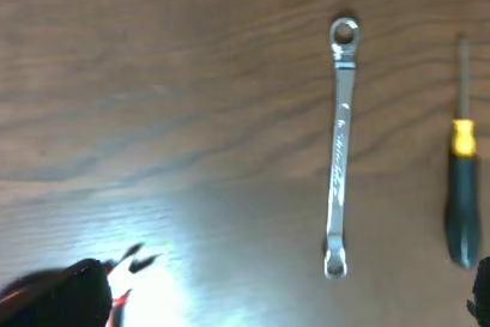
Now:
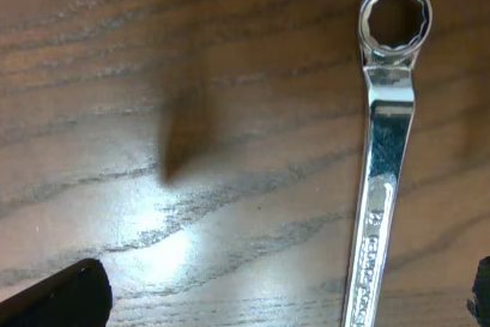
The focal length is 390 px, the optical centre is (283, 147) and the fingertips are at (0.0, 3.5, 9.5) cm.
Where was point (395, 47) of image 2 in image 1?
[346, 44]
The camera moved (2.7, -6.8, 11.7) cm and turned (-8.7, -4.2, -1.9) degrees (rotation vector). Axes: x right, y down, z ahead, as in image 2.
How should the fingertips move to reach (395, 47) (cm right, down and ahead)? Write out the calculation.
Match in image 1: (346, 44)
Lens distortion: small
Without the rotation = (346, 44) rotated by (8.7, 4.2, 1.9) degrees = (385, -22)
Disparity in y = -22 - 47 = -69 px
Pixels from centre = -22 - 147 = -169 px
Depth = (focal length × move down - pixels from centre × move ahead) / disparity = (390 × (-6.8) - (-169) × 11.7) / (-69) = (-2652 - (-1977.3)) / (-69) = -674.7 / (-69) = 9.8 cm
Right of the camera = (x - centre x) × depth / focal length = (395 - 283) × 9.8 / 390 = 2.8 cm
Down from the camera = (y - centre y) × depth / focal length = (47 - 147) × 9.8 / 390 = -2.5 cm
From the fingertips = (right, down, depth) - fingertips = (2.8, -2.5, 9.8) - (0.0, 3.5, 9.5) = (2.8, -6.0, 0.3) cm
Is that point where the fingertips would close? no
